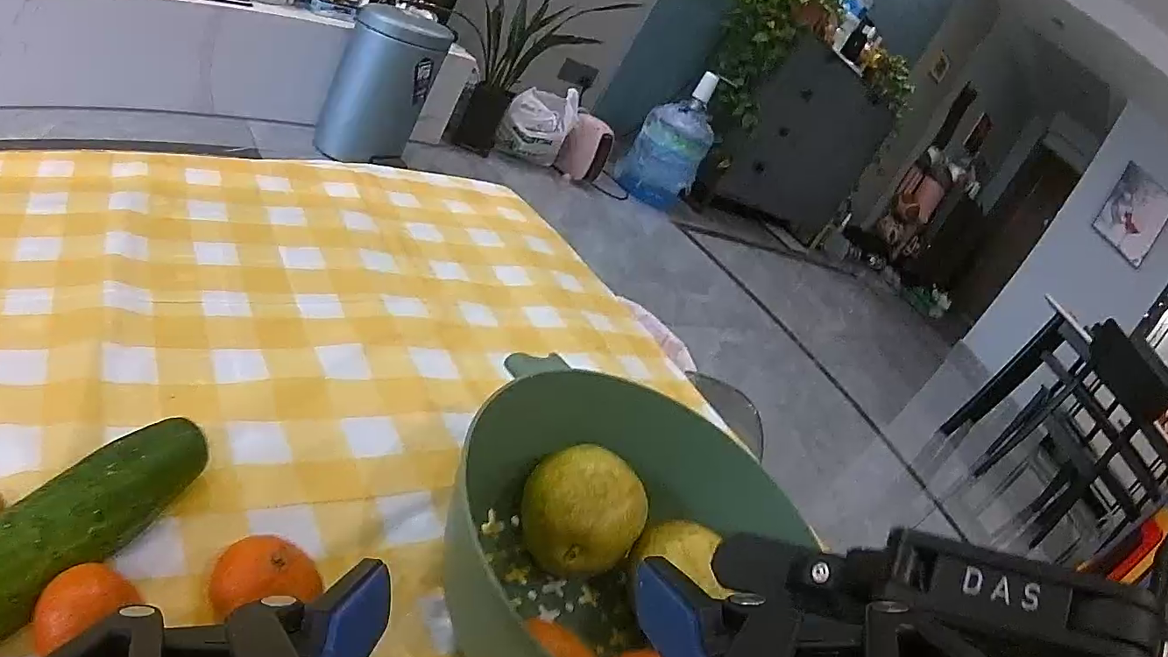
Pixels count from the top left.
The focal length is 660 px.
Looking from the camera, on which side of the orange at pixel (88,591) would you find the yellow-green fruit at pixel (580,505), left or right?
Right
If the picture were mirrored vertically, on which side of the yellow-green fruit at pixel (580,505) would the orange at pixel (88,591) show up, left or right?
Left
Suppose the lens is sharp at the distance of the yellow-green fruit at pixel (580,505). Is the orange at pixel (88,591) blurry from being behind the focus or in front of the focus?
In front of the focus
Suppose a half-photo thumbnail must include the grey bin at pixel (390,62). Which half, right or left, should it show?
Left
